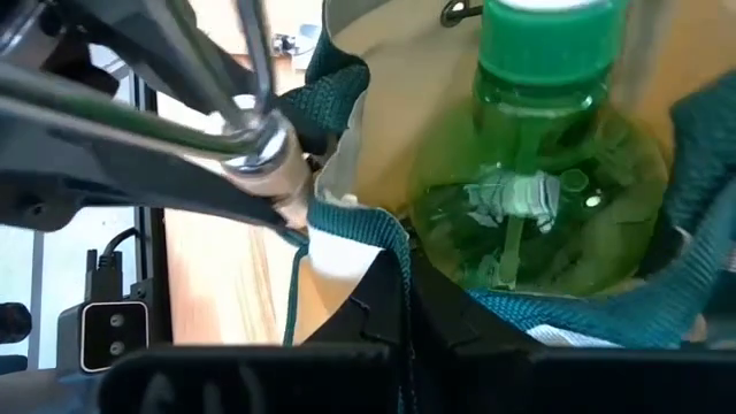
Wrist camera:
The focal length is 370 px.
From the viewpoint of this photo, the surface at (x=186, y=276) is 286 millimetres away.
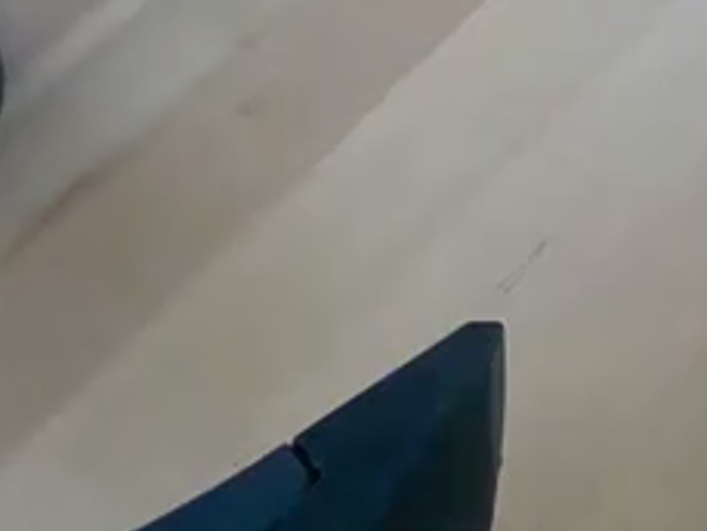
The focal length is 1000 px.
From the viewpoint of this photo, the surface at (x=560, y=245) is 322 millimetres away.
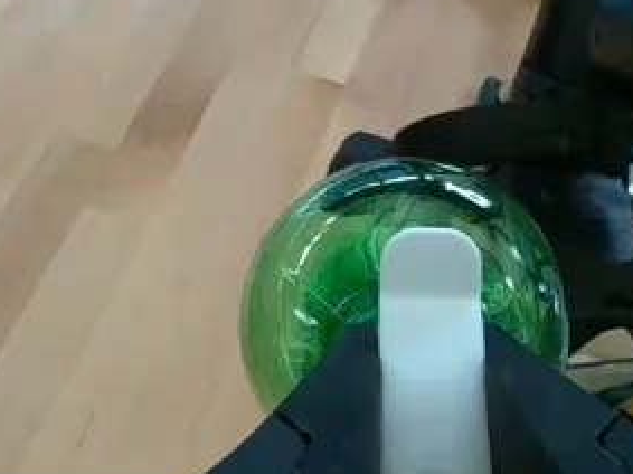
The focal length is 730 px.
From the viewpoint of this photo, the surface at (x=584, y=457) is 65 millimetres away.
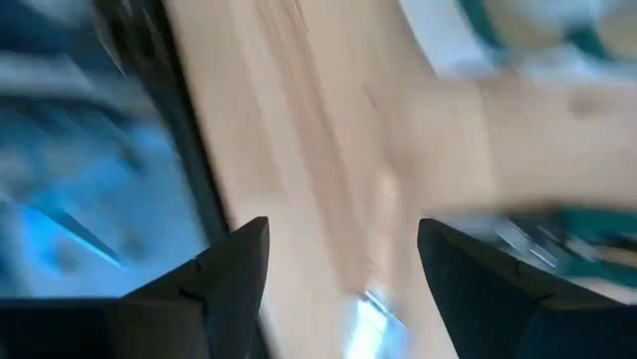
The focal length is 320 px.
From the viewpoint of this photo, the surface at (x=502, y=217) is 207 millimetres away.
